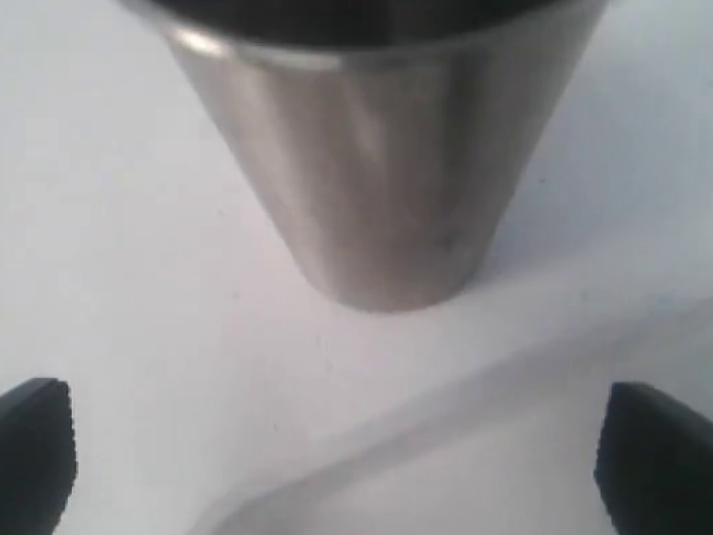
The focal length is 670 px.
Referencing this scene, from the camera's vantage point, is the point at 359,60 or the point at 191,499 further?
the point at 191,499

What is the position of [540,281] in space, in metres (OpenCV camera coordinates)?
(0.053, 0.004, 0.196)

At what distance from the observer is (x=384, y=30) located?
0.575ft

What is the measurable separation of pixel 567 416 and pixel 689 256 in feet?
0.200

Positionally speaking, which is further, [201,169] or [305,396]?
[201,169]

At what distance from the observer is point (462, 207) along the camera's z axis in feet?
0.430

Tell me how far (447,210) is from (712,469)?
60mm

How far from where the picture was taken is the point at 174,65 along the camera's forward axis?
9.69 inches

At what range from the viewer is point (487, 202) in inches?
5.40

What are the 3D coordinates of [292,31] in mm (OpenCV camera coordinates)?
(-16, -58, 163)

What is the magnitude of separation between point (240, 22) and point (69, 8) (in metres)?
0.159

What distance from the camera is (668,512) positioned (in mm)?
102

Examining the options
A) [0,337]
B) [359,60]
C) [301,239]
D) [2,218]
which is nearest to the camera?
[359,60]

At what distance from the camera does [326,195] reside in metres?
0.120

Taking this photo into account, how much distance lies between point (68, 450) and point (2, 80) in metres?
0.189

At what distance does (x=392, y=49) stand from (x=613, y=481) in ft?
0.277

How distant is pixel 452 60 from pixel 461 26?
0.093 m

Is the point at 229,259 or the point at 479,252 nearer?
the point at 479,252

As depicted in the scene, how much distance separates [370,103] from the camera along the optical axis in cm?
8.7

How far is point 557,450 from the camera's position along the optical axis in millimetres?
174

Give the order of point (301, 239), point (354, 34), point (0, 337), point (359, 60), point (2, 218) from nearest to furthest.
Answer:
point (359, 60) < point (301, 239) < point (354, 34) < point (0, 337) < point (2, 218)

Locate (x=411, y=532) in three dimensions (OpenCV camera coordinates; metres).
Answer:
(0.013, 0.064, 0.166)

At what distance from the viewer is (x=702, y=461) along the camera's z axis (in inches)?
3.70
